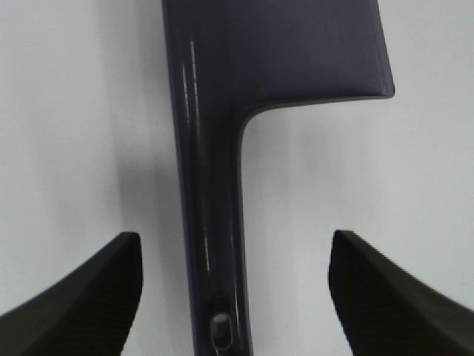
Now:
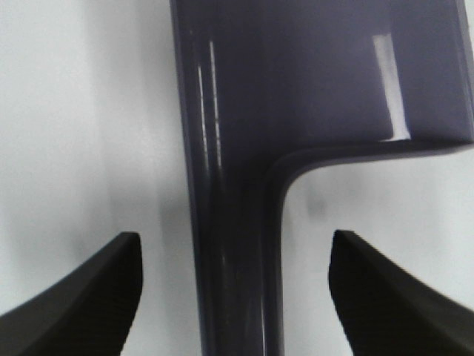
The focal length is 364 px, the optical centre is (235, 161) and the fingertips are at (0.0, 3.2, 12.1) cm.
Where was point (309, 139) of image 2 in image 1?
[262, 96]
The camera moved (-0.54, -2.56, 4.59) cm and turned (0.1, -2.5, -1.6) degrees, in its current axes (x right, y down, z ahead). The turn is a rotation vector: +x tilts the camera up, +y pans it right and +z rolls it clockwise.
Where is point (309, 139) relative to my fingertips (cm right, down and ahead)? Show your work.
Match in image 1: (262, 96)
Lens distortion: small
Corrected for the turn = (262, 96) rotated by (-0.1, 2.5, 1.6) degrees = (280, 97)
Shift in y = 97 - 139 = -42 px
Pixels from centre = 97 - 161 = -64 px
Depth = (focal length * move down - pixels from centre * move ahead) / shift = (364 * (-2.56) - (-64) * 4.59) / (-42) = (-931.84 - (-293.76)) / (-42) = -638.08 / (-42) = 15.2 cm
Right of the camera = (x - centre x) * depth / focal length = (309 - 235) * 15.2 / 364 = 3.1 cm
Down from the camera = (y - centre y) * depth / focal length = (139 - 161) * 15.2 / 364 = -0.9 cm
From the fingertips = (right, down, depth) - fingertips = (3.1, -0.9, 15.2) - (0.0, 3.2, 12.1) = (3.1, -4.1, 3.1) cm
Between the fingers? no
